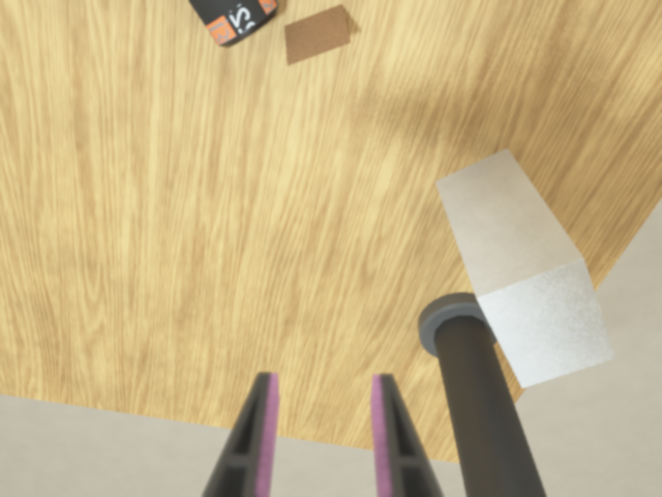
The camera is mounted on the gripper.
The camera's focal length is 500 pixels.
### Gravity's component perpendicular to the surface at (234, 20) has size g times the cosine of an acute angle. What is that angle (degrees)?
1

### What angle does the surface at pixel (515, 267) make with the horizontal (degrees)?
90

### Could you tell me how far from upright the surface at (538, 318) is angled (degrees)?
90

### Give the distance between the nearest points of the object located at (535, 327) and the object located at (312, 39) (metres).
0.156

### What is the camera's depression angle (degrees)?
55

